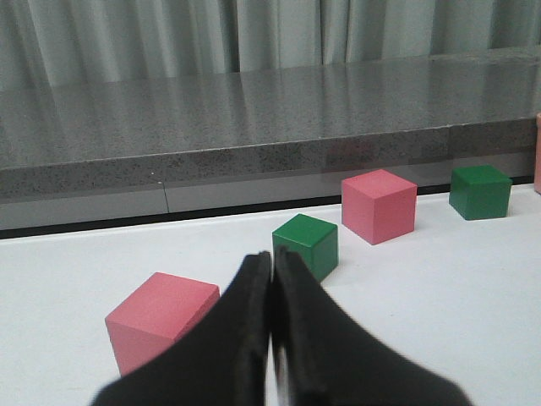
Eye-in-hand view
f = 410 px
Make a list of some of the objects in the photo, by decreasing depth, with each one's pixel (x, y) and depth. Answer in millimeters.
1. gray curtain: [43, 42], 1053 mm
2. green cube: [479, 192], 486 mm
3. red cube: [379, 206], 452 mm
4. green cube: [314, 239], 399 mm
5. red cube: [155, 315], 301 mm

